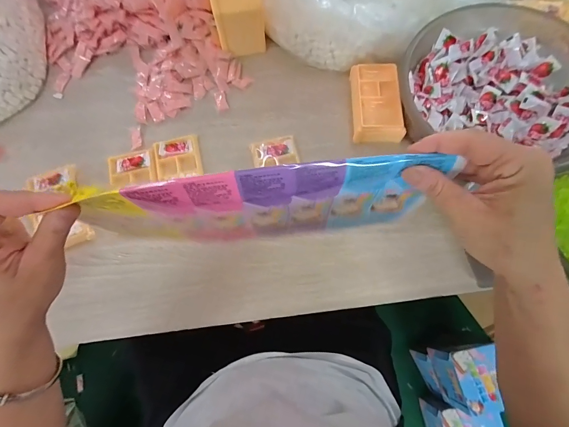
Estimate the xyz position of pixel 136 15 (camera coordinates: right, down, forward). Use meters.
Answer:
(-0.299, -0.399, 0.596)

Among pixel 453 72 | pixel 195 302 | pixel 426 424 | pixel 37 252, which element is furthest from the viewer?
pixel 426 424

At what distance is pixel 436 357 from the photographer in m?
0.835

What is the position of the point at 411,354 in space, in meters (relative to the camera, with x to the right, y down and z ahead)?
(0.429, 0.479, 1.004)

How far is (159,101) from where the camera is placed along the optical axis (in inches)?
21.77

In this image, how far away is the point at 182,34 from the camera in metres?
0.600

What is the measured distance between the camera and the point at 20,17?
566mm

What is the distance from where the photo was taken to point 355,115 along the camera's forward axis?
0.511m

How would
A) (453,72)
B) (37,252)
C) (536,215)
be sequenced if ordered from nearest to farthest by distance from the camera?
(536,215) → (37,252) → (453,72)

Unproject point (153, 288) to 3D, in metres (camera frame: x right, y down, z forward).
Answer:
(-0.199, 0.113, 0.450)

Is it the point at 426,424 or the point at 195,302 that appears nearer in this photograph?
the point at 195,302

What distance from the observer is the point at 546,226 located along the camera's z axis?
0.194 m

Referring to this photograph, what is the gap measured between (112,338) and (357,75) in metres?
0.581

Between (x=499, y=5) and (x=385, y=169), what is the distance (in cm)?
48.5

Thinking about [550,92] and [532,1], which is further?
[532,1]

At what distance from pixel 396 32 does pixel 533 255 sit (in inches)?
17.79

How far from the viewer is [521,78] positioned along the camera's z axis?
0.489 m

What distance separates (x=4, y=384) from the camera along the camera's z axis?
0.233 metres

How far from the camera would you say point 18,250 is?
0.699 feet

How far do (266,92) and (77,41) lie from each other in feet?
1.331

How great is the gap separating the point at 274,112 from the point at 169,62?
0.757 ft

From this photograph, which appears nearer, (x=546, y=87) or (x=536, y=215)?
(x=536, y=215)

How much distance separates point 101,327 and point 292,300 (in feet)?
0.948
